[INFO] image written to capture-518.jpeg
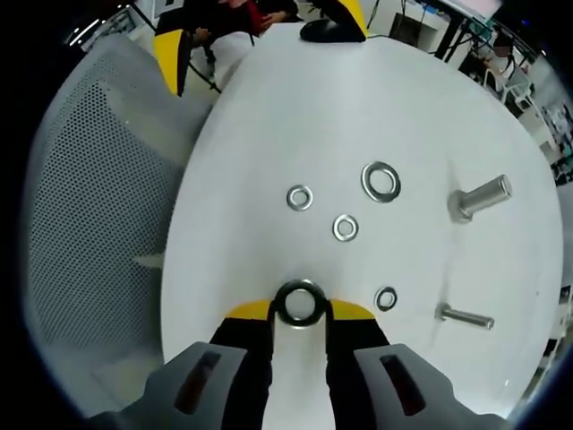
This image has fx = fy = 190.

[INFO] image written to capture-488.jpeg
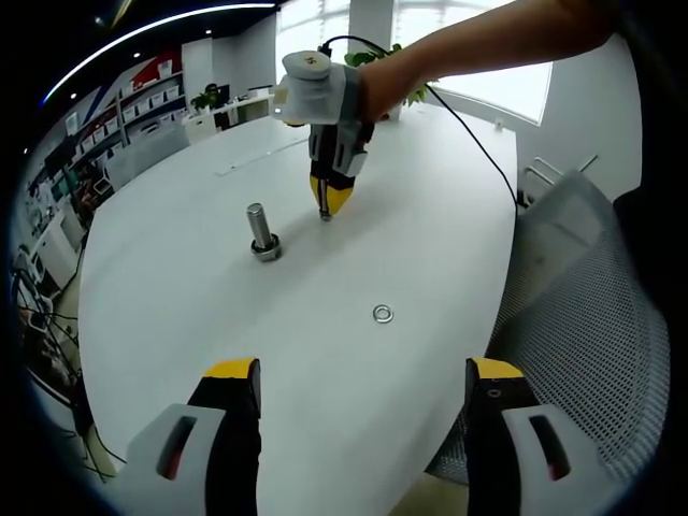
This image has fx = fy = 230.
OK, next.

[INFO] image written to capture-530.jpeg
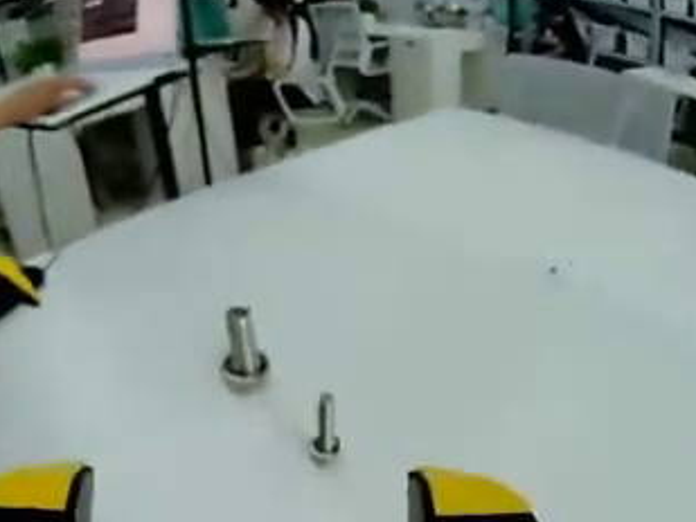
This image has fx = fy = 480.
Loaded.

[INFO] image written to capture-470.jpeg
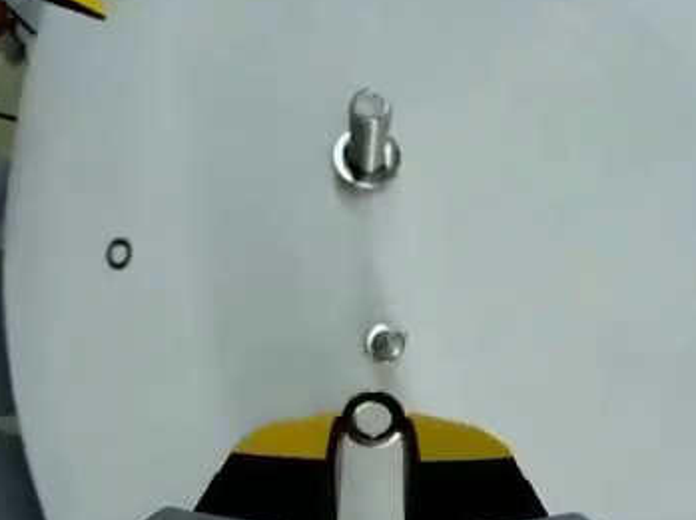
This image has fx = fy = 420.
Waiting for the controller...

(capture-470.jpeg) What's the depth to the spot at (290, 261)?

22.7 cm

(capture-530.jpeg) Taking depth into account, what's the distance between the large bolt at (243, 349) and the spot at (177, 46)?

55.8 cm

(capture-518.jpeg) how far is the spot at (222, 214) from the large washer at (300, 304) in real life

8.9 cm

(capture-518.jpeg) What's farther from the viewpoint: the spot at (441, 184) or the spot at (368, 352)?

the spot at (441, 184)

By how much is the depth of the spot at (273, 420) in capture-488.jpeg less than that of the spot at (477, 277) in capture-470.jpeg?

8.5 cm

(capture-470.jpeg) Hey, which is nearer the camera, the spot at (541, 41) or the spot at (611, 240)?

the spot at (611, 240)

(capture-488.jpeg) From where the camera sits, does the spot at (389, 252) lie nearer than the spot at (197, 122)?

yes

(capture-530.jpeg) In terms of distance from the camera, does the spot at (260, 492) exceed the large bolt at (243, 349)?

no

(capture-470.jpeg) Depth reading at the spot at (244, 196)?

23.6 cm

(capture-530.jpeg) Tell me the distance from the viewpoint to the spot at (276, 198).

66.0 cm

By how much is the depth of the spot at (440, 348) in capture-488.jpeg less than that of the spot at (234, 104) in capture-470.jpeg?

6.3 cm

